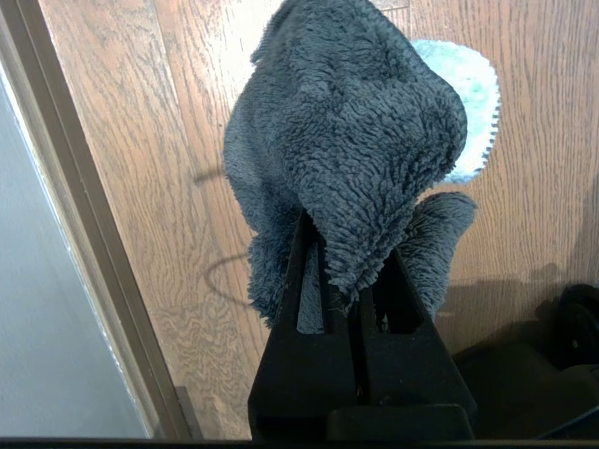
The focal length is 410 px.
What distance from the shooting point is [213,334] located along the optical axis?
574 millimetres

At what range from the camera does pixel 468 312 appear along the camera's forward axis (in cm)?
54.6

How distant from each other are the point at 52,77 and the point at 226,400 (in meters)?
0.489

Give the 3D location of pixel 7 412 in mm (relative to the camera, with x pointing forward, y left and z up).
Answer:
(354, 257, -166)

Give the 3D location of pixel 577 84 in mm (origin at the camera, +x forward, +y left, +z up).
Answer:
(428, -298, 150)

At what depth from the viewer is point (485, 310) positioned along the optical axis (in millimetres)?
544

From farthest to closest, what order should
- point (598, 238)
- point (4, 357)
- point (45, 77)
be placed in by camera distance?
point (598, 238), point (45, 77), point (4, 357)

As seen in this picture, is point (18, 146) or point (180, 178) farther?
point (180, 178)

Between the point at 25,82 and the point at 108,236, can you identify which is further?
the point at 108,236

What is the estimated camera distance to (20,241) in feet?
1.268

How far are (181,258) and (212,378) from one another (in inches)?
7.99

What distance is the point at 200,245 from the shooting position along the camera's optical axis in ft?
1.709

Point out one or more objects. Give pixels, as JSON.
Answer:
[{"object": "dark grey cloth", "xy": [341, 125]}]

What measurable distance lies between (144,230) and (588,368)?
0.500m

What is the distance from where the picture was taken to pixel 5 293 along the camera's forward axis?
14.35 inches

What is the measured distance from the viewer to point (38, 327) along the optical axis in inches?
15.60

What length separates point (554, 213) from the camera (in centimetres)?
48.6

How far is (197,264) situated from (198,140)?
16.3 centimetres
